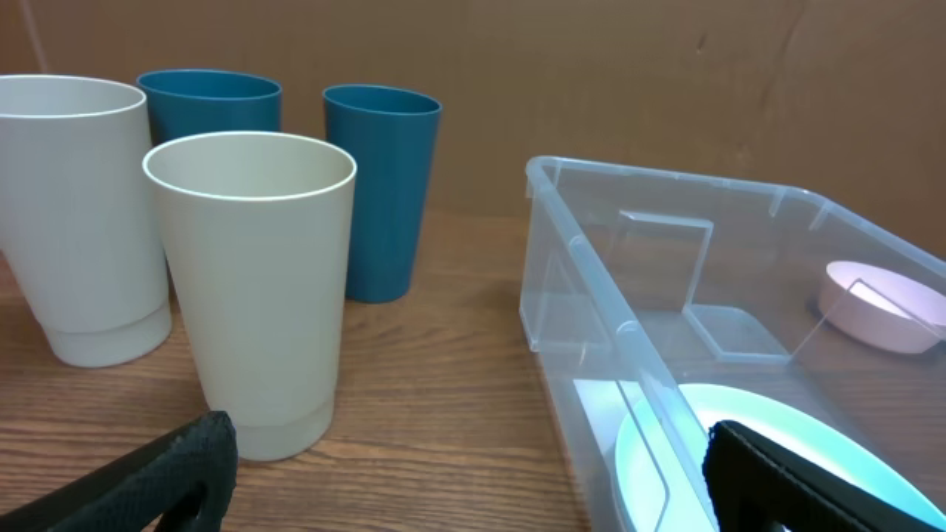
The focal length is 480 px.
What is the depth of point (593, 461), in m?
0.277
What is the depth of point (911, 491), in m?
0.276
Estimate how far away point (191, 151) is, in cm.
23.2
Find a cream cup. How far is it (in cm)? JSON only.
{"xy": [253, 281], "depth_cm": 20.7}
